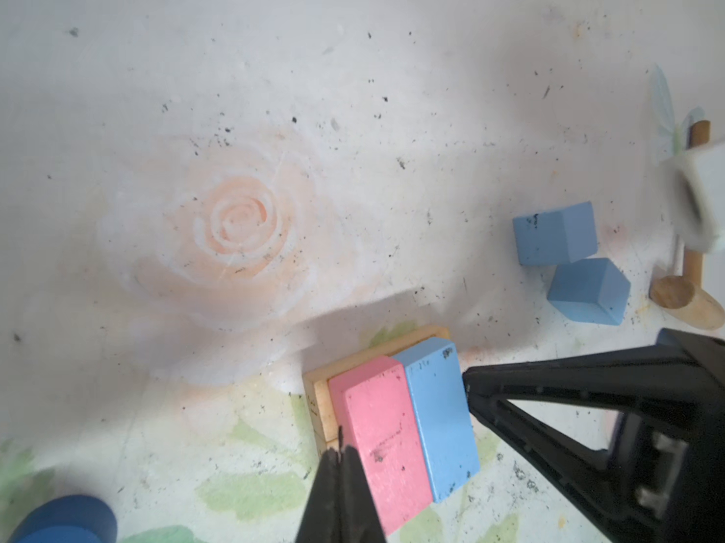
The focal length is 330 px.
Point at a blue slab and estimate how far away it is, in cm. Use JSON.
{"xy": [439, 421], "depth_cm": 14.4}
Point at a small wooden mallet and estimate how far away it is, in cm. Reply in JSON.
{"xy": [687, 299], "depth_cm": 25.9}
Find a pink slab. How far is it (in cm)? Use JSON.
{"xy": [384, 436], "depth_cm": 13.1}
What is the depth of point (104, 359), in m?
0.116
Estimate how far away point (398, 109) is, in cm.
17.0
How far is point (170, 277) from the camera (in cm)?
12.5
